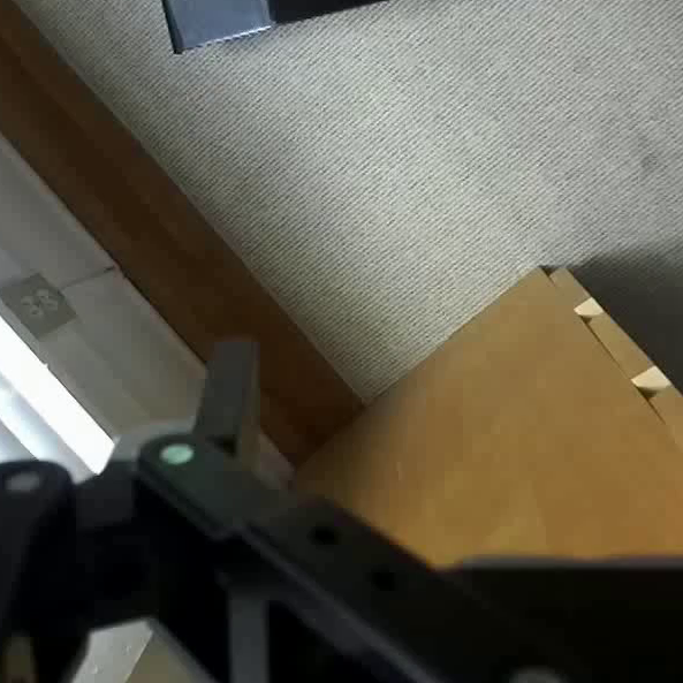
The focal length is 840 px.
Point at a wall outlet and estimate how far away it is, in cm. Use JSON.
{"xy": [35, 304], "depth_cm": 97.8}
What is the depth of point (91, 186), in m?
1.22
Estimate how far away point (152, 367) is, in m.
1.12
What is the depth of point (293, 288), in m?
1.24
